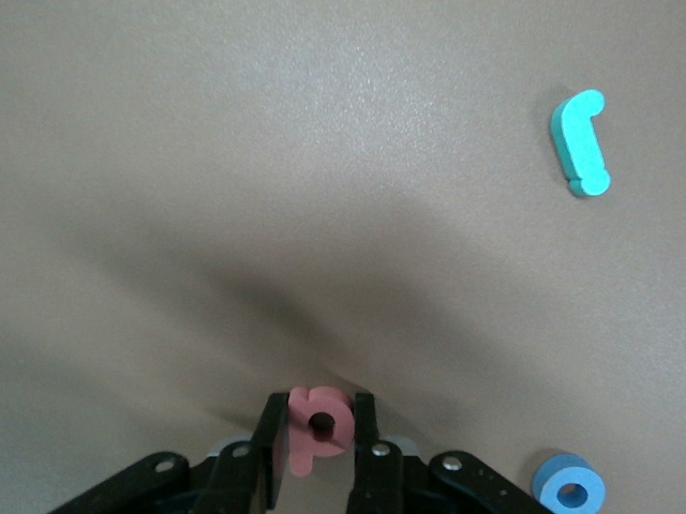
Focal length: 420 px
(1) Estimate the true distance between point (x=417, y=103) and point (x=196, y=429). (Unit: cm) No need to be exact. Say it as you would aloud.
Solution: fourteen centimetres
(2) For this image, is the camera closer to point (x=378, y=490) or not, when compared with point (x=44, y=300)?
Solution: yes
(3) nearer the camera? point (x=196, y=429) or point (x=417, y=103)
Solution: point (x=417, y=103)
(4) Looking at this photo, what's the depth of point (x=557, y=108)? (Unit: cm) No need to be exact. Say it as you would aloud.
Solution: thirteen centimetres
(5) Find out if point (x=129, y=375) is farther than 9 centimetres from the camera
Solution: yes
